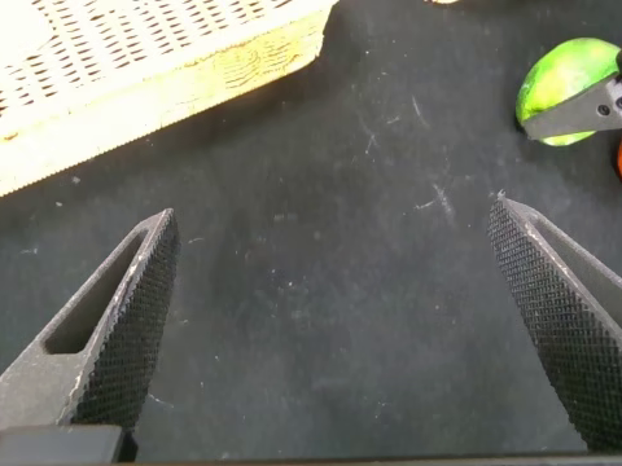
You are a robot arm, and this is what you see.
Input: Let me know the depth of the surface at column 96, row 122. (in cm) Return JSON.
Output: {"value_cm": 22.3}
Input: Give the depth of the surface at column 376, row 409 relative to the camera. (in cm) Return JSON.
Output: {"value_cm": 25.9}
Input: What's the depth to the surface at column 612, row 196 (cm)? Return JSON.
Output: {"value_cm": 32.9}
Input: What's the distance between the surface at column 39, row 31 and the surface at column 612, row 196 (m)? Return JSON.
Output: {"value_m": 0.422}
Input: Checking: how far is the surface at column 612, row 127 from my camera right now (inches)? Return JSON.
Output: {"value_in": 9.9}
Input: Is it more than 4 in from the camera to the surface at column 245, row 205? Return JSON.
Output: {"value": true}
